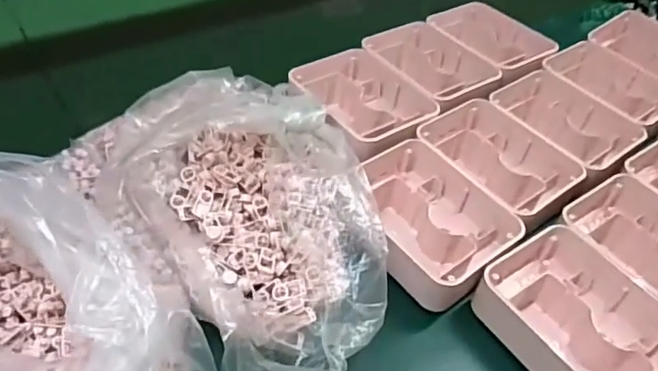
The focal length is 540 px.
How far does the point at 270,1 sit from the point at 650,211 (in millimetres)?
489

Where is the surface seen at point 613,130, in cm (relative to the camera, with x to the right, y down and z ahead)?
(27.6, -5.3, 52.2)

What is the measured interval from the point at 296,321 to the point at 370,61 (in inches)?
11.65

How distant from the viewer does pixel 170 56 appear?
0.650 m

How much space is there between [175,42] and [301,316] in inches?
16.62

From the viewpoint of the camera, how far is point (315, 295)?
1.220ft

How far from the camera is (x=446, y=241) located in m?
0.419

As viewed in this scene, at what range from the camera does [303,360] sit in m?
0.343

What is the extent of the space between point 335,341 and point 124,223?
6.75 inches

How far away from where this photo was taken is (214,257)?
1.277ft

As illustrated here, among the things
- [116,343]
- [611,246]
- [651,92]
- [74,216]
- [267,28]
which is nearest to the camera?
[116,343]

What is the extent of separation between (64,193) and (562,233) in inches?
14.26

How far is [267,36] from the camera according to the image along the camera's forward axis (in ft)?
2.254

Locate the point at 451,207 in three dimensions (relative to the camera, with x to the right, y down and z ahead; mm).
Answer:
(106, 19, 467)

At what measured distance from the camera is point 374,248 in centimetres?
36.9

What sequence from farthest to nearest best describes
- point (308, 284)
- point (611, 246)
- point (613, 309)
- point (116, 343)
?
point (611, 246) → point (613, 309) → point (308, 284) → point (116, 343)

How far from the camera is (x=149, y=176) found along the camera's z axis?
1.370 ft

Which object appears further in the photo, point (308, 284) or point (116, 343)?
point (308, 284)

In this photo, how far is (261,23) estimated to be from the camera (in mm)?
681

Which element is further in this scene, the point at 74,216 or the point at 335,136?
the point at 335,136

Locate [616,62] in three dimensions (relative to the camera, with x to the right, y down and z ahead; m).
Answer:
(0.315, -0.135, 0.590)

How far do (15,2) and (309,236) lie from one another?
544 mm

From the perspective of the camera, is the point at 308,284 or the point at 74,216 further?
the point at 308,284
